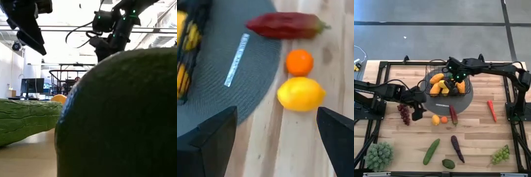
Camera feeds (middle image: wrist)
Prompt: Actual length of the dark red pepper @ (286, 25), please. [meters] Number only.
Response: 0.141

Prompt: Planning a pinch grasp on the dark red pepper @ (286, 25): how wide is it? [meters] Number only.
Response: 0.041

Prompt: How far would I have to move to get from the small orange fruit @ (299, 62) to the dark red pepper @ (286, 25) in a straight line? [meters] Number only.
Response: 0.064

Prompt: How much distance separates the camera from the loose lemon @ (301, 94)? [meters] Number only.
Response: 0.227

